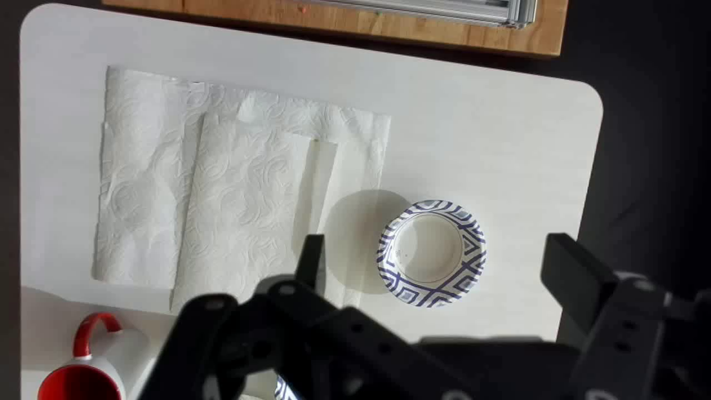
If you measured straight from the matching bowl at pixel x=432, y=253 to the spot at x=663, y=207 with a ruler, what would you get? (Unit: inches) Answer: The distance is about 25.6 in.
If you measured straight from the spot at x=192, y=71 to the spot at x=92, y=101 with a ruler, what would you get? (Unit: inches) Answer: The distance is about 5.2 in.
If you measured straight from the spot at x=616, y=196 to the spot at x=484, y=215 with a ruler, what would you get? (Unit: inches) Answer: The distance is about 19.4 in.
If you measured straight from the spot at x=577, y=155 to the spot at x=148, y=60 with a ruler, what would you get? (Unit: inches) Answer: The distance is about 23.2 in.
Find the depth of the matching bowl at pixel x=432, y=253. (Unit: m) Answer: I'd say 0.581 m.
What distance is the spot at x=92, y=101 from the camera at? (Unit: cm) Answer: Maybe 51.9 cm.
